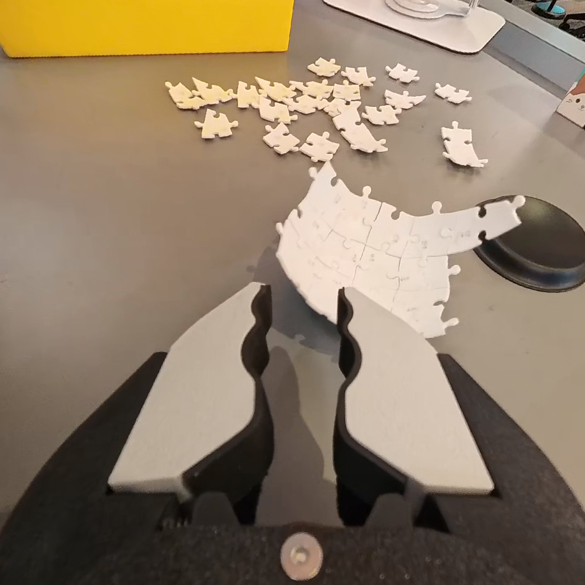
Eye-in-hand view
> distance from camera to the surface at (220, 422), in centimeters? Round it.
Approximately 7 cm.
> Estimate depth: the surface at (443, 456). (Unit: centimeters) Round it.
Approximately 6 cm.
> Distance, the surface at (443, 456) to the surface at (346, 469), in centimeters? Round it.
Approximately 2 cm.
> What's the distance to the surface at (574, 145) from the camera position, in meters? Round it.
Approximately 0.33 m.
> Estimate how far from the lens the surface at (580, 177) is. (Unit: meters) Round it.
Approximately 0.30 m.
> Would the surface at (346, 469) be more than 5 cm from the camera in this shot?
Yep.
